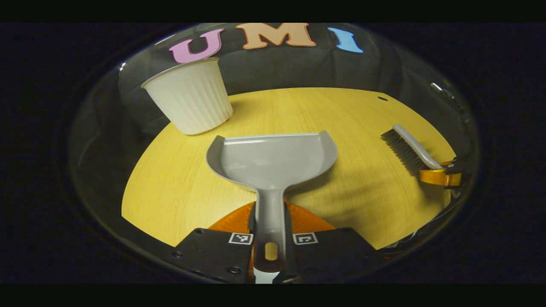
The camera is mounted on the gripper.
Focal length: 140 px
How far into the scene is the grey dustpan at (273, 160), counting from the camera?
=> 19.3 cm
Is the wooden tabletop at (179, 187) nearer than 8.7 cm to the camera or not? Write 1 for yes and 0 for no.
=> 0
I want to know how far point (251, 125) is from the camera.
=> 27.0 cm
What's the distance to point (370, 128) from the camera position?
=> 21.9 cm
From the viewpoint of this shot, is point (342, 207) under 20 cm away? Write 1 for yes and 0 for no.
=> 1
